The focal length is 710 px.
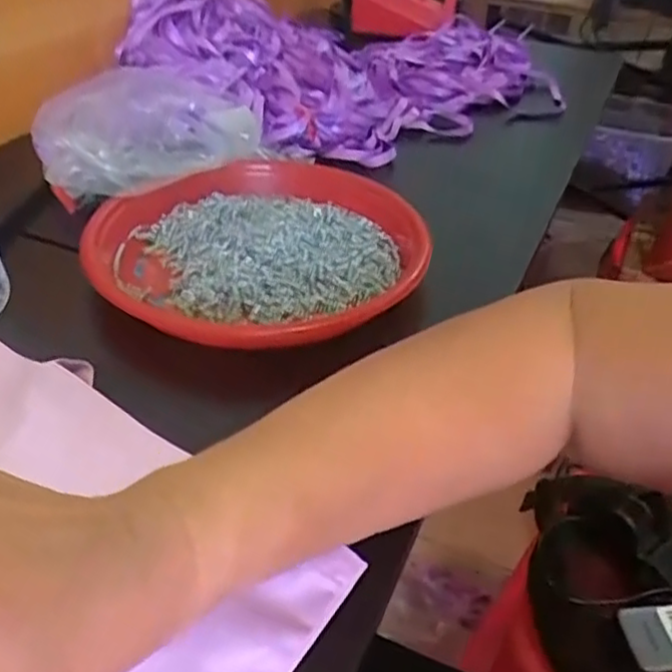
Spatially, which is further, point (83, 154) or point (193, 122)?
point (193, 122)

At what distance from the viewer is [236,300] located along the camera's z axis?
0.459m

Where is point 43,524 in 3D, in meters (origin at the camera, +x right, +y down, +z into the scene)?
(-0.087, 0.056, 0.210)

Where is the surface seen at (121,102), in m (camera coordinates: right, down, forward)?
(-0.176, -0.192, 0.579)

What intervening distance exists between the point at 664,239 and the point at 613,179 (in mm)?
965

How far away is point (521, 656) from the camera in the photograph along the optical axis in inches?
23.04

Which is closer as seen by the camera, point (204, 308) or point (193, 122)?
point (204, 308)

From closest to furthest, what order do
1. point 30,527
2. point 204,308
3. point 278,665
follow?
1. point 30,527
2. point 278,665
3. point 204,308

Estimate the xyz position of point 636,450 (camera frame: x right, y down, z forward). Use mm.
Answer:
(132, 50, 309)

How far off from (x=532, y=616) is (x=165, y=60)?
638mm

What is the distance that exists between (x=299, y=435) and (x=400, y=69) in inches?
26.37

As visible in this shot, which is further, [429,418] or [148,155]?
[148,155]

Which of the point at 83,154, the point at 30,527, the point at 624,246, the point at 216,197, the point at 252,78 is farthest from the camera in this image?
the point at 624,246

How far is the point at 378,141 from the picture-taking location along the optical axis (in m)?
0.681

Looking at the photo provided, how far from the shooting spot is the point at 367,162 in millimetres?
665

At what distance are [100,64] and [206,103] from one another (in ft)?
0.687

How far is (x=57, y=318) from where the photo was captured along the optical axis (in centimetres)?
48.8

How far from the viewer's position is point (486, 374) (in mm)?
306

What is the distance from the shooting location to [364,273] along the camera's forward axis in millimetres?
494

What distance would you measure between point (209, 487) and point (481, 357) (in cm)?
13.3

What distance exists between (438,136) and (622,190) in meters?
1.475

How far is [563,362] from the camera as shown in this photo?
0.311 metres

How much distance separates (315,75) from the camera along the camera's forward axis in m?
0.661
